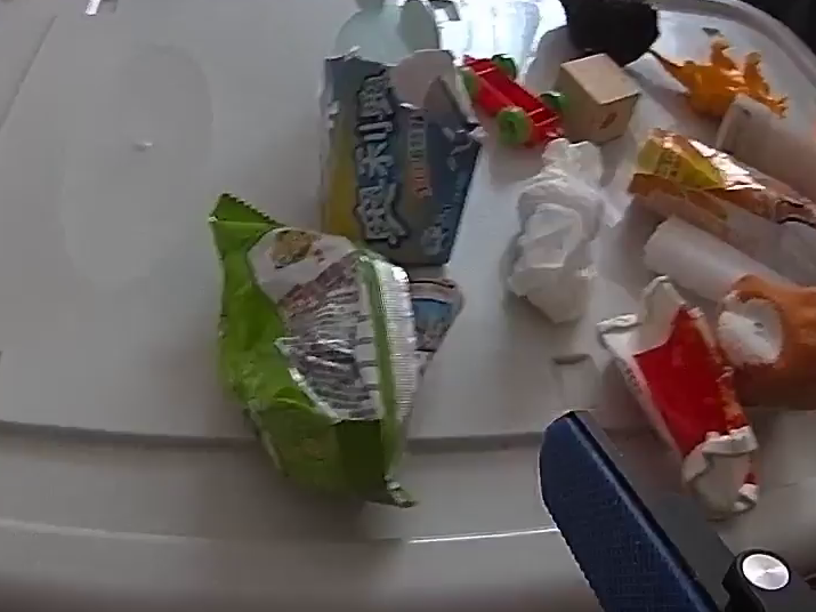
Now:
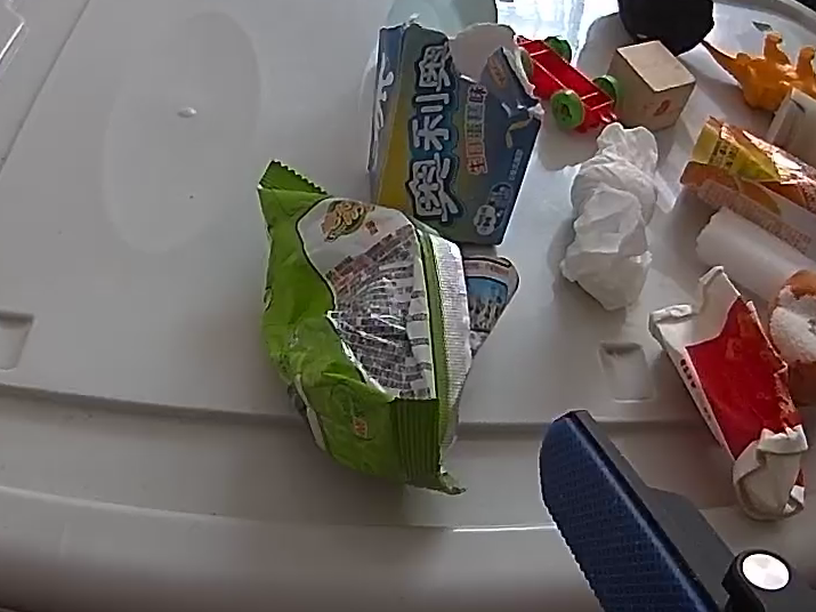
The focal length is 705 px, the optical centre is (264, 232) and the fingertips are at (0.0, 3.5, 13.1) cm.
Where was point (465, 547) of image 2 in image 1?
[421, 557]
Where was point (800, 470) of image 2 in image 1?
[750, 469]
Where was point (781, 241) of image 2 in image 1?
[728, 245]
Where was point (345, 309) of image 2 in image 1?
[294, 336]
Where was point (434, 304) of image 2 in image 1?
[379, 327]
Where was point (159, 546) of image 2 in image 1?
[130, 567]
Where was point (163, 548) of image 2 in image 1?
[134, 569]
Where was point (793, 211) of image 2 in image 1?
[740, 216]
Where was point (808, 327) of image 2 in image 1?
[754, 329]
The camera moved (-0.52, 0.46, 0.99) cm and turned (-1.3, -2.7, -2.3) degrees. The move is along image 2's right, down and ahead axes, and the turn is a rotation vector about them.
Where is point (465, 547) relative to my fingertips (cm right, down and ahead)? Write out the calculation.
Match in image 1: (421, 557)
Lens distortion: too large to triangulate
Depth by eye ≈ 18.0 cm
Right of the camera ≈ 5.7 cm
Down from the camera ≈ 8.9 cm
From the fingertips = (right, down, depth) - fingertips = (5.7, 8.9, 18.0) - (0.0, 3.5, 13.1) = (5.7, 5.4, 4.9) cm
Is that point where the fingertips would close? no
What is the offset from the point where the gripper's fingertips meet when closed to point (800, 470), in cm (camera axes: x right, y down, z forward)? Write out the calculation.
Match in image 1: (750, 469)
Lens distortion: too large to triangulate
Depth by eye ≈ 17.2 cm
Right of the camera ≈ 17.7 cm
Down from the camera ≈ 7.9 cm
From the fingertips = (right, down, depth) - fingertips = (17.7, 7.9, 17.2) - (0.0, 3.5, 13.1) = (17.7, 4.4, 4.1) cm
Is that point where the fingertips would close? no
